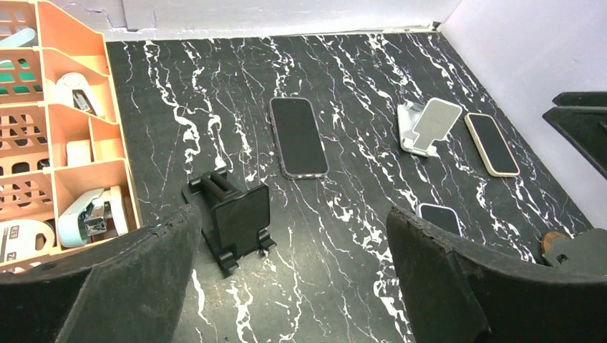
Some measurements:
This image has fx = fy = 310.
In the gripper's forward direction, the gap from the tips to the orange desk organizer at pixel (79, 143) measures 6.6 inches.
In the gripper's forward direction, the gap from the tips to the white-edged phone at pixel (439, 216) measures 7.3 inches.
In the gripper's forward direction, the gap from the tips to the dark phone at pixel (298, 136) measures 11.1 inches.
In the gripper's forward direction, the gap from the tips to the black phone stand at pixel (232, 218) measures 3.7 inches.
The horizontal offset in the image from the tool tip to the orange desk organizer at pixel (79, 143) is 9.7 inches to the left.
